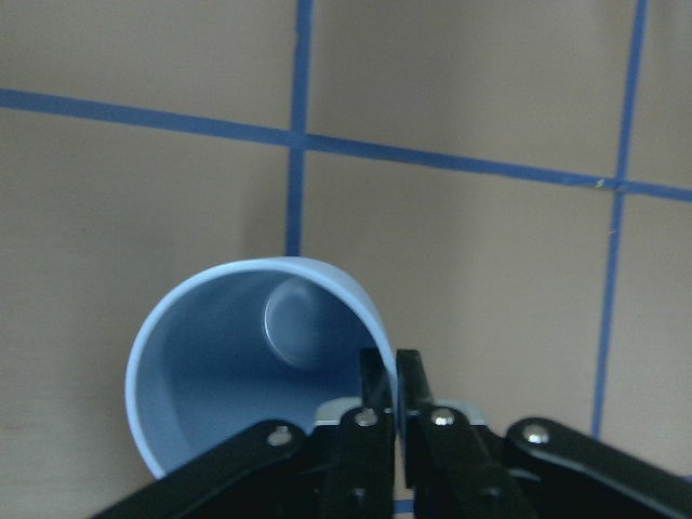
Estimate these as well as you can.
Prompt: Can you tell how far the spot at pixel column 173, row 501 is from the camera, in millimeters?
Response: 88 mm

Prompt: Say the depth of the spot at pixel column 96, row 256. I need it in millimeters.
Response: 276 mm

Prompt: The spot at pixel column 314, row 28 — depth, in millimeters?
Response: 300 mm

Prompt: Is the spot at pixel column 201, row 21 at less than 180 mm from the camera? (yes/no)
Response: no

